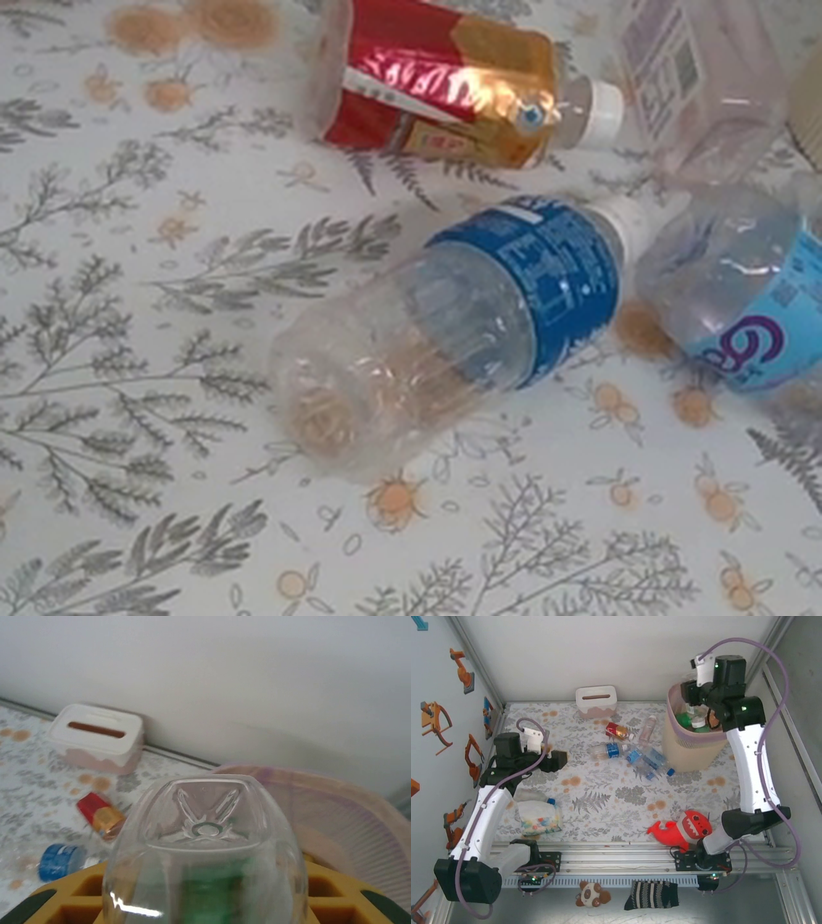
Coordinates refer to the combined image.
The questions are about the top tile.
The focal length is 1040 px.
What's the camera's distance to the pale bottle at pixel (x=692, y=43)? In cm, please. Looks like 46.7 centimeters.
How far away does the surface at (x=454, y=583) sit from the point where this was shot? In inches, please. Looks like 14.0 inches.
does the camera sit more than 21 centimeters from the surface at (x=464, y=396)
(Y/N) Y
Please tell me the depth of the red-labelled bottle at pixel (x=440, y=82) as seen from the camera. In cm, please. Looks like 41.4 centimeters.
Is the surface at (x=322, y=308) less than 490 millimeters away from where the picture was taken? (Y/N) Y
